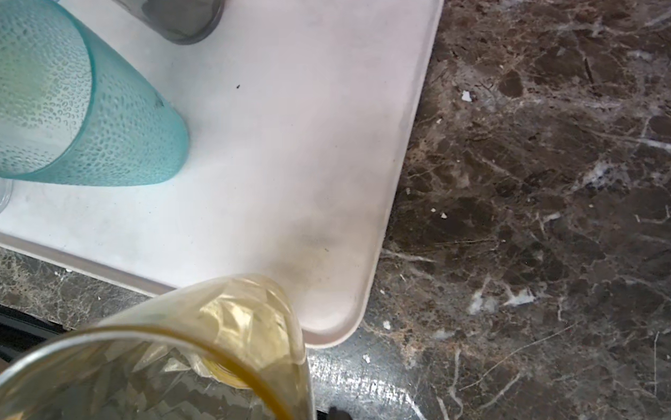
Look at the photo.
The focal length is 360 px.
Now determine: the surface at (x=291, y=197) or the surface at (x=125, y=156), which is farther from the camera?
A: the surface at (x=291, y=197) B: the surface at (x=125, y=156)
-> A
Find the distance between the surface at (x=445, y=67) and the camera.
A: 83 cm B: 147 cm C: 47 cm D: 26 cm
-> D
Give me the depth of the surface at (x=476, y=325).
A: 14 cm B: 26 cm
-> B
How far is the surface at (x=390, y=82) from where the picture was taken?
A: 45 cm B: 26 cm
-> B
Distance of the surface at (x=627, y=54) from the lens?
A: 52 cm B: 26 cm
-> B
